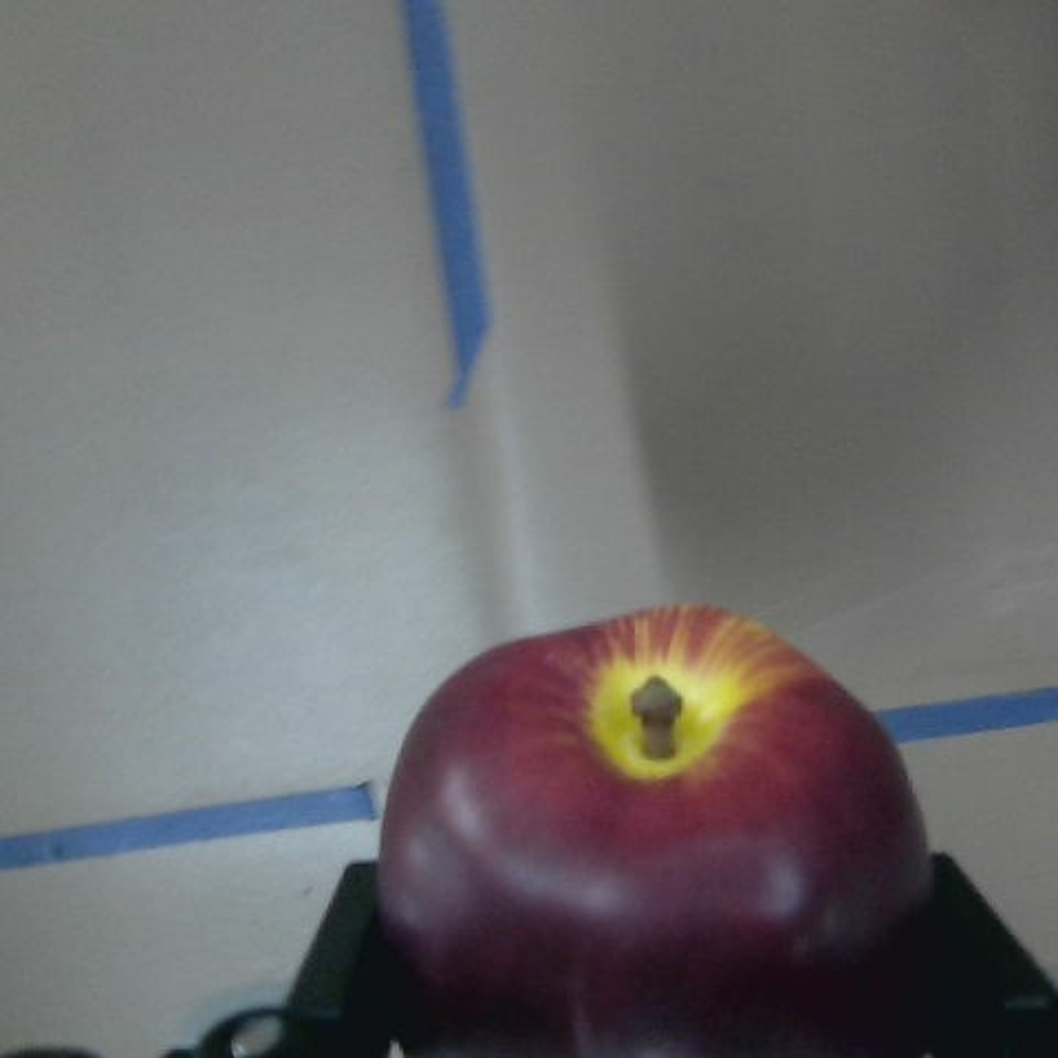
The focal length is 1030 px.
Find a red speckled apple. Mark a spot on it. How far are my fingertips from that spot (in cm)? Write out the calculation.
Where the fingertips would meet: at (644, 898), depth ≈ 16.0 cm
Red speckled apple: at (655, 849), depth ≈ 12.0 cm
Forward = object depth - fingertip depth = 12.0 - 16.0 = -4.0 cm
Right of the fingertips ≈ -0.2 cm
Down from the fingertips ≈ -2.0 cm
Distance = √(forward² + right² + down²) = √((-4.0)² + (-0.2)² + (-2.0)²) = 4.5 cm
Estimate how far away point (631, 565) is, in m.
0.255
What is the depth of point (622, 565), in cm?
25.5
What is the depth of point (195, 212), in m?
0.237
